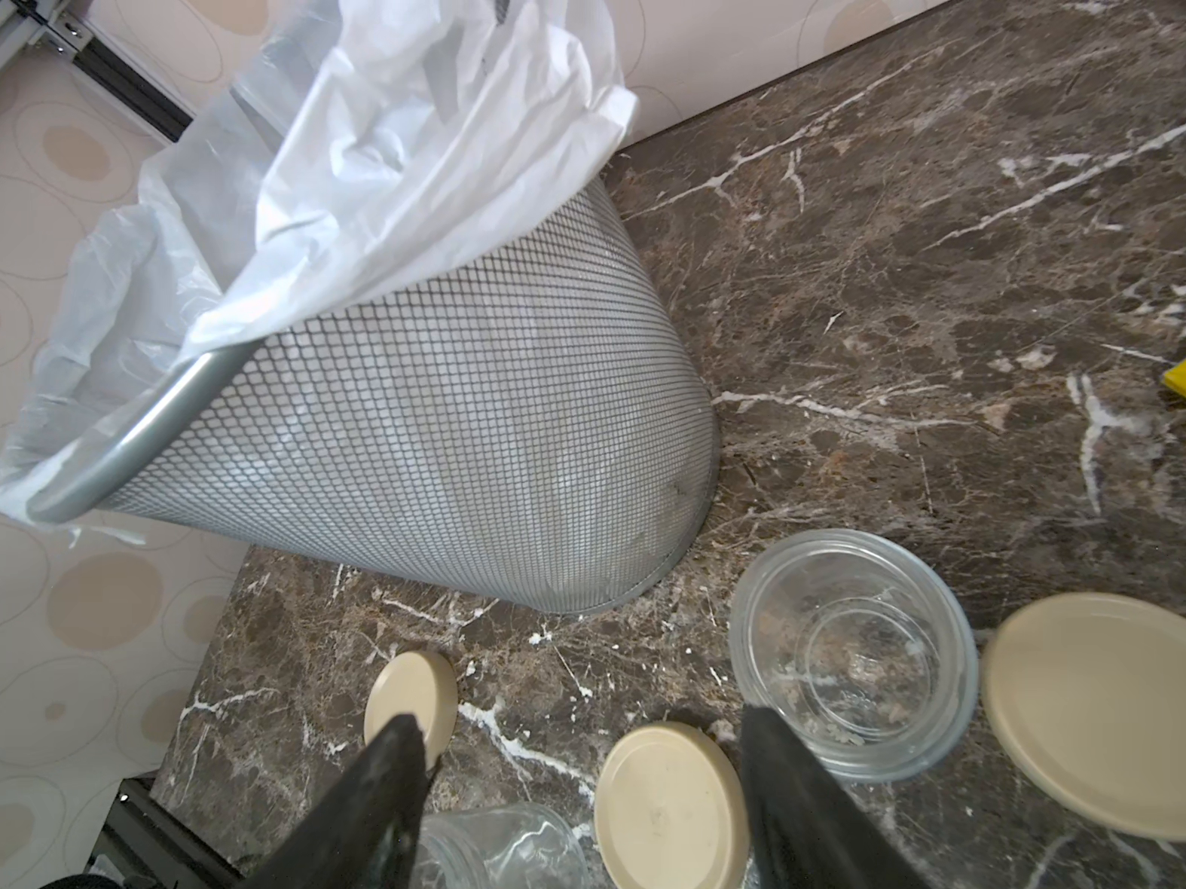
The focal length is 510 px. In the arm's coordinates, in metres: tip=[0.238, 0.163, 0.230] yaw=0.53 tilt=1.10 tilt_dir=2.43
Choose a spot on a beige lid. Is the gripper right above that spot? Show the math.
Beige lid: at (1129, 713)
Spot straight below the gripper: (822, 764)
Error right in the image ~ 0.118 m
Error up in the image ~ 0.015 m
Image right, in the arm's axes = (cos(yaw), sin(yaw)) = (cos(0.53), sin(0.53)) = (0.863, 0.506)
Image up, in the arm's axes = (-sin(yaw), cos(yaw)) = (-0.506, 0.863)
Move = error right * image right + error up * image up = 0.118 * (0.863, 0.506) + 0.015 * (-0.506, 0.863) = (0.094, 0.073) m
New position = tip + move = (0.238, 0.163) + (0.094, 0.073) = (0.332, 0.236) m
Length of the move = sqrt(0.094**2 + 0.073**2) = 0.119 m
Lined up (within 0.02 m)? 0.119 >= 0.02, so no
